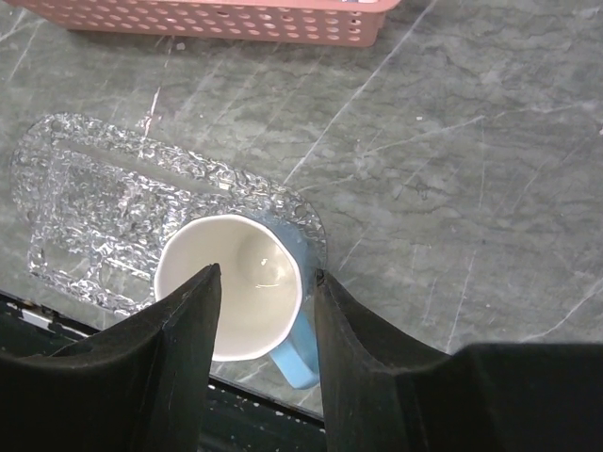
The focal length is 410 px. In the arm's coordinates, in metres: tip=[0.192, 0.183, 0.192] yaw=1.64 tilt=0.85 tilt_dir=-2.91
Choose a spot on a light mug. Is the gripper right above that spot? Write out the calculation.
Light mug: at (257, 247)
Going straight down, the gripper lands at: (294, 255)
Offset right in the image ≈ -0.046 m
Offset up in the image ≈ -0.005 m
Image right, in the arm's axes = (cos(yaw), sin(yaw)) = (cos(1.64), sin(1.64)) = (-0.069, 0.998)
Image up, in the arm's axes = (-sin(yaw), cos(yaw)) = (-0.998, -0.069)
Move = offset right × image right + offset up × image up = -0.046 × (-0.069, 0.998) + (-0.005) × (-0.998, -0.069) = (0.008, -0.046) m
Target = tip + move = (0.192, 0.183) + (0.008, -0.046) = (0.200, 0.137) m
Length of the move = √(0.008² + (-0.046)²) = 0.047 m
Lined up (within 0.02 m)? 0.047 ≥ 0.02, so no
